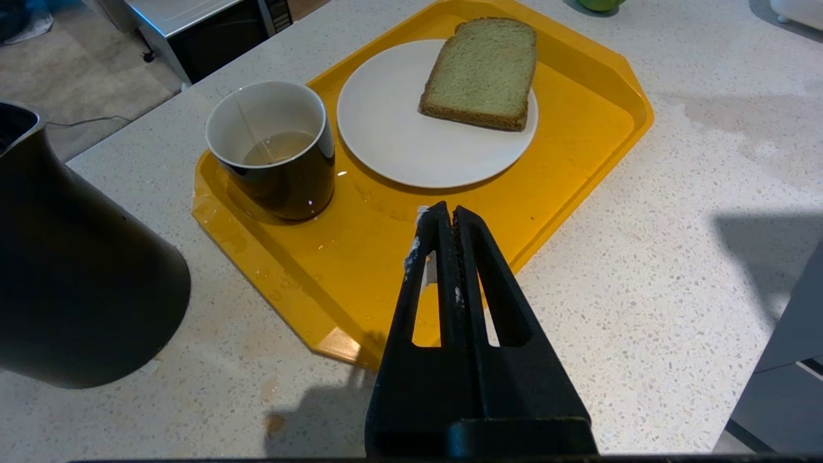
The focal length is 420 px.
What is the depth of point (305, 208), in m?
0.36
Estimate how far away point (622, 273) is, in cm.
35.4
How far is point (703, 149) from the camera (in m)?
0.42
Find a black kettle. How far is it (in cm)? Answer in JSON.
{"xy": [95, 281], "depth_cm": 25.9}
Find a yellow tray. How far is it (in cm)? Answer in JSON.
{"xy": [321, 264], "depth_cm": 35.9}
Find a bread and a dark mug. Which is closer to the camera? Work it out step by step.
Bread: at (476, 94), depth ≈ 41.6 cm
Dark mug: at (270, 142), depth ≈ 36.2 cm
Comparison: 36.2 < 41.6
Closer to the camera: dark mug
